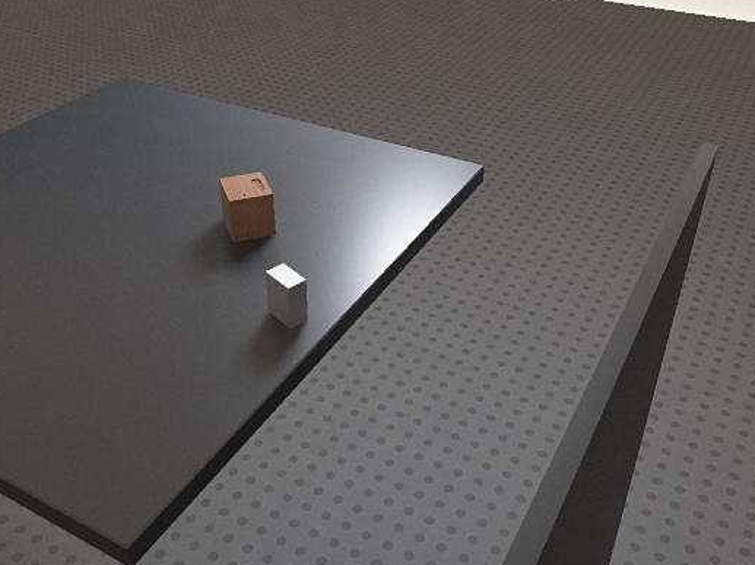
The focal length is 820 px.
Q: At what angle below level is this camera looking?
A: Approx. 36°.
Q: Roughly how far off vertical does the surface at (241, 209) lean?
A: Approx. 0°.
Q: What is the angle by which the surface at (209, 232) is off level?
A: Approx. 0°.
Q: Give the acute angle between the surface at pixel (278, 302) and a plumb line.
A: Approx. 0°.
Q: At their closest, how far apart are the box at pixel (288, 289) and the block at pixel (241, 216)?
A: Approx. 15.2 cm.
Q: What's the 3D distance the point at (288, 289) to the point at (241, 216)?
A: Approx. 20.1 cm.
